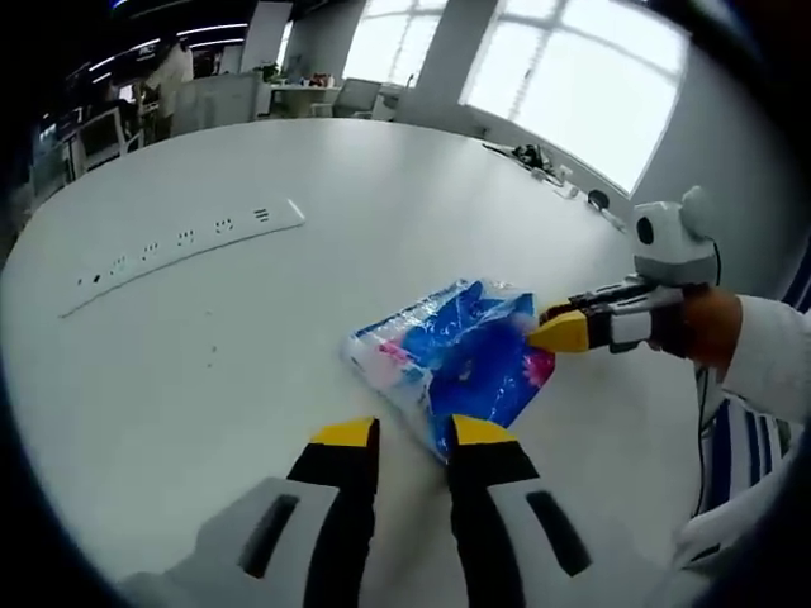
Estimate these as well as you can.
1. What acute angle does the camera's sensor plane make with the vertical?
44 degrees.
